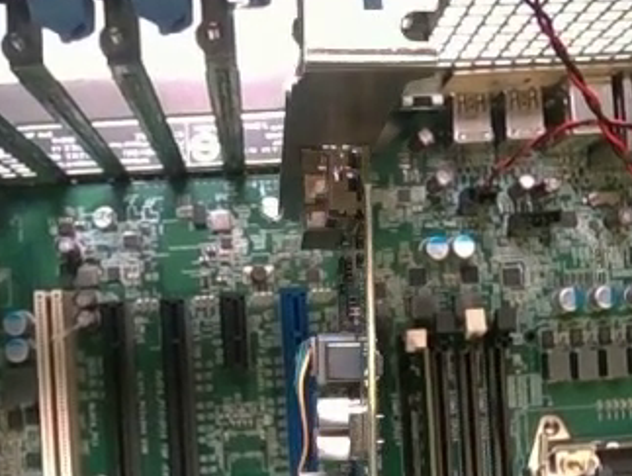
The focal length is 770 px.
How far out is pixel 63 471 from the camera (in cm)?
24.4

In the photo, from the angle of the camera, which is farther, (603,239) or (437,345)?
(603,239)

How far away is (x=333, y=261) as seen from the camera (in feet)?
0.89

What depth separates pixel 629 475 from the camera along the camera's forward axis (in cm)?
26.7

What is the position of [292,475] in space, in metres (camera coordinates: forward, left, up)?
(0.260, 0.008, -0.082)

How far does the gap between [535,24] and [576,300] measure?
10.0cm

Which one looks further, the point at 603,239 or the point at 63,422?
the point at 603,239

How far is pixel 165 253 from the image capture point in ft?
0.88

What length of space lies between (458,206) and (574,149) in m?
0.04

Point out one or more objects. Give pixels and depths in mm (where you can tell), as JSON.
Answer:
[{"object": "gpu", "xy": [335, 414]}, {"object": "motherboard", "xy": [239, 473], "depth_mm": 259}]

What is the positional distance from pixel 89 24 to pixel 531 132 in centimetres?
16.1

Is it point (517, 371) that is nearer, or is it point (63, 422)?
point (63, 422)

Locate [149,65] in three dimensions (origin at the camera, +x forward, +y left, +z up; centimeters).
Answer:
(17.0, 3.6, 3.7)

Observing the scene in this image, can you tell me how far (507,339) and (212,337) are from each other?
100 millimetres

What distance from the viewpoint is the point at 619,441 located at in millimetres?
270

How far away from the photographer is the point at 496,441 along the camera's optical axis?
265 millimetres

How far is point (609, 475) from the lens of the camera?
0.27m

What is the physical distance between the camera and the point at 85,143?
228mm
